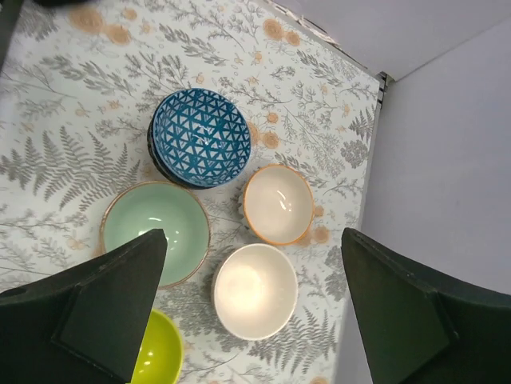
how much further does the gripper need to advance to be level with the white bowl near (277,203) Roughly 0.226 m
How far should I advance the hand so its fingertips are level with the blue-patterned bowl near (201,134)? Roughly 0.243 m
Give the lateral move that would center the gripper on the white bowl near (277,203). 0.034 m to the right
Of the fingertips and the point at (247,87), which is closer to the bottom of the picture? The fingertips
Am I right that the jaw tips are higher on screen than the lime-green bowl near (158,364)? Yes
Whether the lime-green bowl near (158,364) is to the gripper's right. No
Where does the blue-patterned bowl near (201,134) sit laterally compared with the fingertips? 0.070 m to the left
